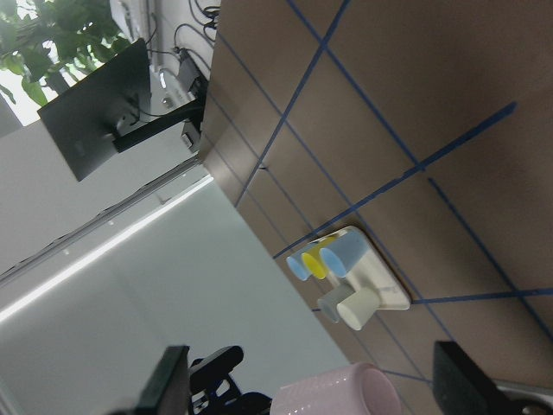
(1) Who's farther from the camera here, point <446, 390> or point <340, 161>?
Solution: point <340, 161>
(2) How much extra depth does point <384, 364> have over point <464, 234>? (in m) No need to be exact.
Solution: roughly 0.59 m
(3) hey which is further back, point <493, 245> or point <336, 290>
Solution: point <336, 290>
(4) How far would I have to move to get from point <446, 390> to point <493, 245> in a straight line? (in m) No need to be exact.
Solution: roughly 0.51 m
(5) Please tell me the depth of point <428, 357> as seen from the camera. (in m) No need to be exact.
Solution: roughly 0.96 m
